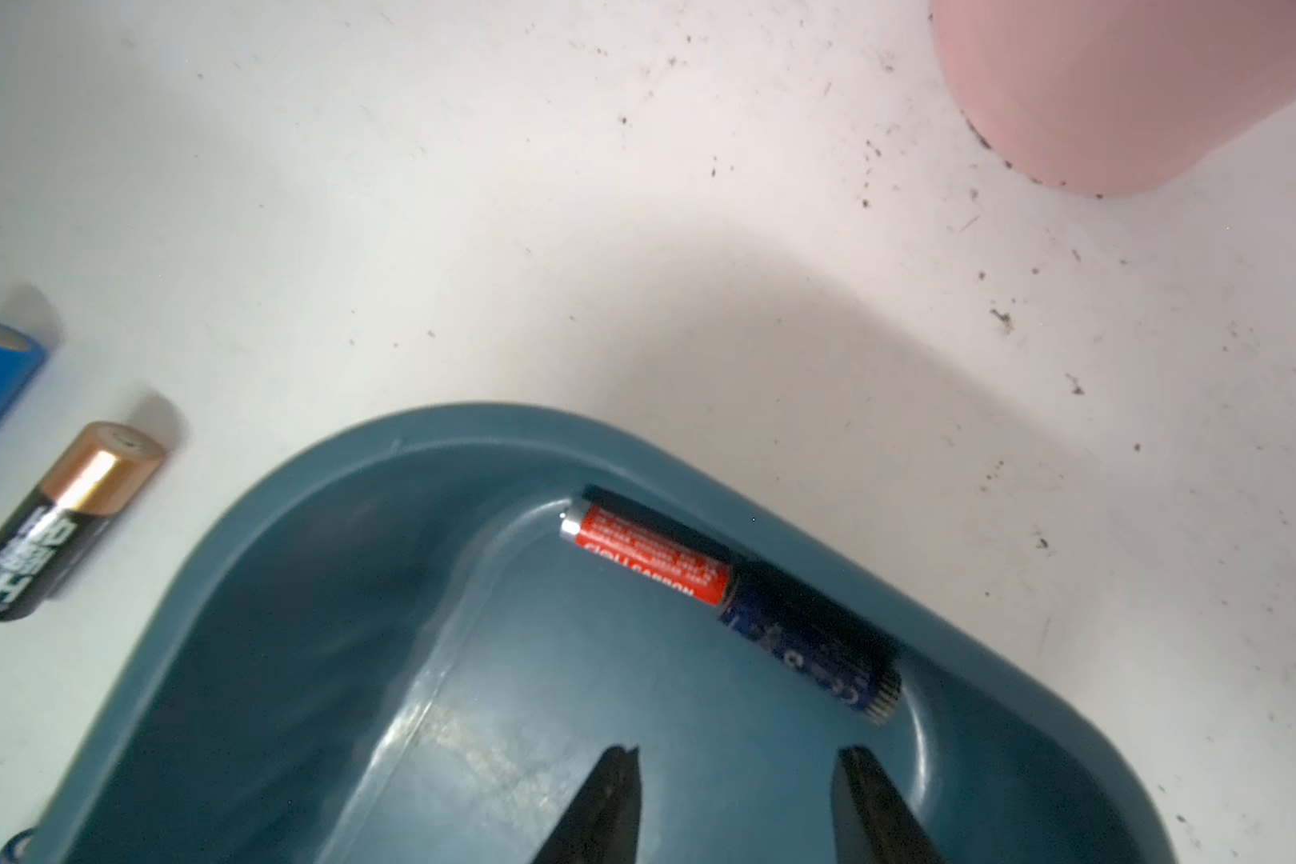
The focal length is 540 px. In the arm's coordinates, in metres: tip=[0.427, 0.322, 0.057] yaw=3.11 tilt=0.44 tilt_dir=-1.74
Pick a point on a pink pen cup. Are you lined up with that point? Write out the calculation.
Pink pen cup: at (1160, 95)
Going straight down, the gripper lands at: (715, 681)
Error right in the picture ≈ 0.085 m
Error up in the picture ≈ 0.120 m
Picture right, in the arm's axes = (cos(yaw), sin(yaw)) = (cos(3.11), sin(3.11)) = (-1.000, 0.032)
Picture up, in the arm's axes = (-sin(yaw), cos(yaw)) = (-0.032, -1.000)
Move = error right * picture right + error up * picture up = 0.085 * (-1.000, 0.032) + 0.120 * (-0.032, -1.000) = (-0.089, -0.117) m
Target = tip + move = (0.427, 0.322) + (-0.089, -0.117) = (0.338, 0.205) m
Distance to move = sqrt((-0.089)^2 + (-0.117)^2) = 0.147 m
Lined up (within 0.02 m)? 0.147 >= 0.02, so no
